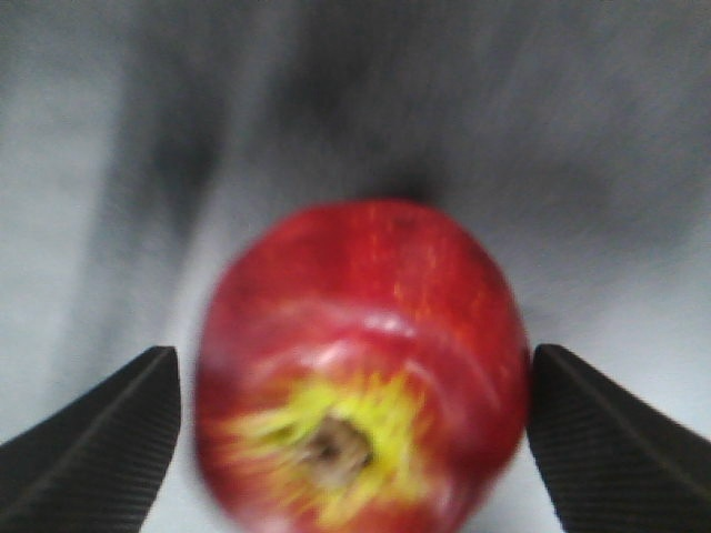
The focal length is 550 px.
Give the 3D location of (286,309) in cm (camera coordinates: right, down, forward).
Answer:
(-1.3, 1.1, 10.2)

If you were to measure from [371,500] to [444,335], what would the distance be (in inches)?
1.35

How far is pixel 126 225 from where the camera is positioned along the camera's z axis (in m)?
0.173

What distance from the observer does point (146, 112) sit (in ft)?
0.552

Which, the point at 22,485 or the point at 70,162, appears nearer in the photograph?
the point at 22,485

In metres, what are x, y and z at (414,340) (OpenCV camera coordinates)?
(0.010, 0.016, 0.099)

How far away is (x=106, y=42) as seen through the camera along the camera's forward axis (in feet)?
0.546

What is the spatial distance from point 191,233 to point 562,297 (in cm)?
11.5

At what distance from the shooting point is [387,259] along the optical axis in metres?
0.108

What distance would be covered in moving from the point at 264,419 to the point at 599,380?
0.202 ft

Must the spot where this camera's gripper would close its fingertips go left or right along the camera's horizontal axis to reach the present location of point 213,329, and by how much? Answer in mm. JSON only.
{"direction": "left", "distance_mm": 28}

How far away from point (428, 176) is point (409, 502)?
9.3cm

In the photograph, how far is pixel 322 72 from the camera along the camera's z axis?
0.536 ft

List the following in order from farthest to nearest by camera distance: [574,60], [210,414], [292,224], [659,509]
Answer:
[574,60] > [292,224] > [210,414] > [659,509]

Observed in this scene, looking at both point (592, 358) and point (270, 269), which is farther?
point (592, 358)

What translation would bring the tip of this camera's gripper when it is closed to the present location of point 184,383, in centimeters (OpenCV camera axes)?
(-5.5, 1.3, 5.6)

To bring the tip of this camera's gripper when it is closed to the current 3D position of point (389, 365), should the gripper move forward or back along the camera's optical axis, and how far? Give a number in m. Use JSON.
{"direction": "back", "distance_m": 0.021}

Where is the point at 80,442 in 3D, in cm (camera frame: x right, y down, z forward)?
(-4.0, 2.8, 8.0)

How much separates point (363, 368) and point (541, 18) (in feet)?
0.382

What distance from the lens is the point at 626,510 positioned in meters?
0.062

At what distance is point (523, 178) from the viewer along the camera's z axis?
0.535 feet

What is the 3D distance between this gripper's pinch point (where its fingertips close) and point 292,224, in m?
0.038

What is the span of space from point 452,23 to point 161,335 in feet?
0.425

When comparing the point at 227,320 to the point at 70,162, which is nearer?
the point at 227,320

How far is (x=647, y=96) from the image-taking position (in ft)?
0.520

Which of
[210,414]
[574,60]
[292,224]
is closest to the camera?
[210,414]

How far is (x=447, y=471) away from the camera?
0.101 meters
